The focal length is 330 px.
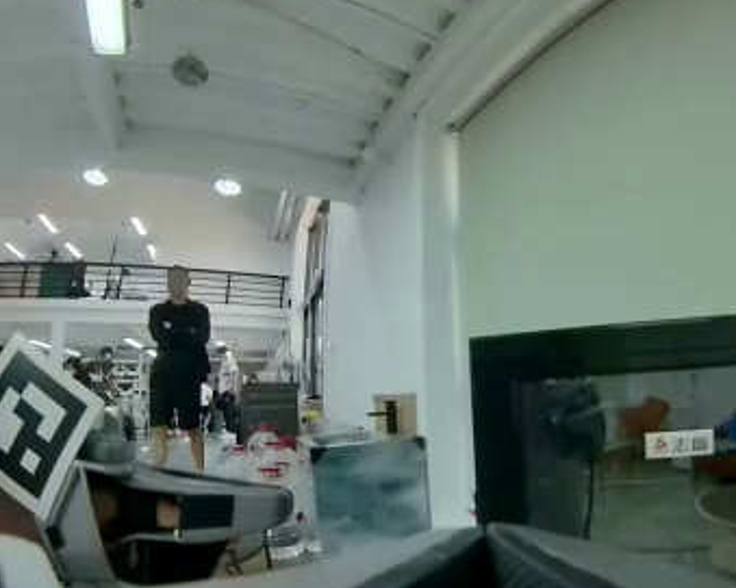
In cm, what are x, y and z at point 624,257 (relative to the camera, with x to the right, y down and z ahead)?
(75.7, -14.9, 80.2)

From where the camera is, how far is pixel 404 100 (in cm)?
198.3

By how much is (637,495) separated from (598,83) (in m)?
1.42

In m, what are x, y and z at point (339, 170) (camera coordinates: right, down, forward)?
(-0.266, -1.035, 2.865)

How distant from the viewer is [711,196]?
0.56 m

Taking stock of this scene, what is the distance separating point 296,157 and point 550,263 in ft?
7.55

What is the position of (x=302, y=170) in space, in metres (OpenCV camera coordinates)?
(-0.549, -0.992, 2.769)

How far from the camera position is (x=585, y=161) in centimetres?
99.5

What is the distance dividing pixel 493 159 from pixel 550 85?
439 mm

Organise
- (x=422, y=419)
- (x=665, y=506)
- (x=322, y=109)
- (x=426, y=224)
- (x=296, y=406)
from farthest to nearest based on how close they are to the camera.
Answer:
1. (x=296, y=406)
2. (x=322, y=109)
3. (x=426, y=224)
4. (x=422, y=419)
5. (x=665, y=506)

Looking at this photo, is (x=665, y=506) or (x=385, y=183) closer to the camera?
(x=665, y=506)

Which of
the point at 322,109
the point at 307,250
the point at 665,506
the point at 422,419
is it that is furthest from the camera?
the point at 307,250

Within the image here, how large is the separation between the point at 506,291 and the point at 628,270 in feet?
1.85

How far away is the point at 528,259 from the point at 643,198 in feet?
1.68

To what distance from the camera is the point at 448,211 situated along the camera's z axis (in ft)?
5.80

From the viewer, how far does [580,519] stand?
0.19 m

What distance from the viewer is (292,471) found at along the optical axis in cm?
179.7

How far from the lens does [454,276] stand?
5.473 ft

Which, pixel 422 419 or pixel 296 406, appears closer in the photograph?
pixel 422 419

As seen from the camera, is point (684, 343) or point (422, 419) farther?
point (422, 419)

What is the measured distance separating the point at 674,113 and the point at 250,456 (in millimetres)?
2514

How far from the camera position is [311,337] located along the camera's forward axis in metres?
5.55

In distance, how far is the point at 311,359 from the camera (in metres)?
5.46
